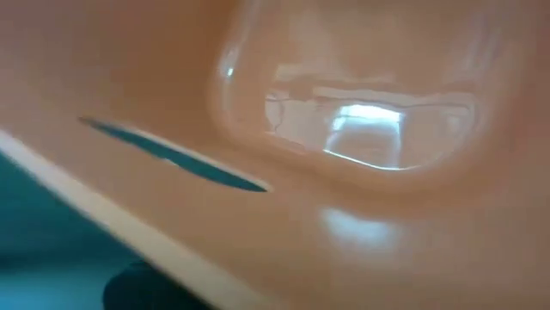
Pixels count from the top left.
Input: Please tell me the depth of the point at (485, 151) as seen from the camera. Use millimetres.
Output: Approximately 114 millimetres.
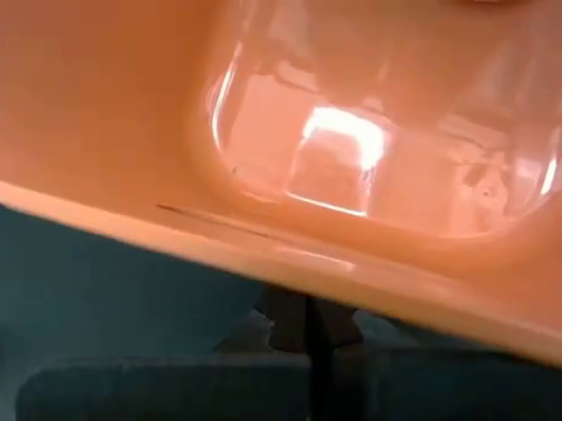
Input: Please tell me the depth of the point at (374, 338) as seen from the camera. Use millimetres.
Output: Approximately 64 millimetres.
